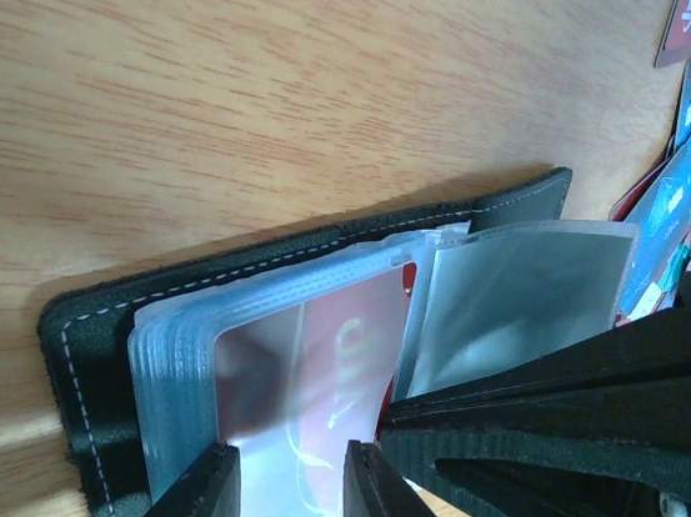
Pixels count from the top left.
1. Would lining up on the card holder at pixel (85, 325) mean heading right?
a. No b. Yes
a.
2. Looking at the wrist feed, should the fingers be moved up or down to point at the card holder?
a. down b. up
b.
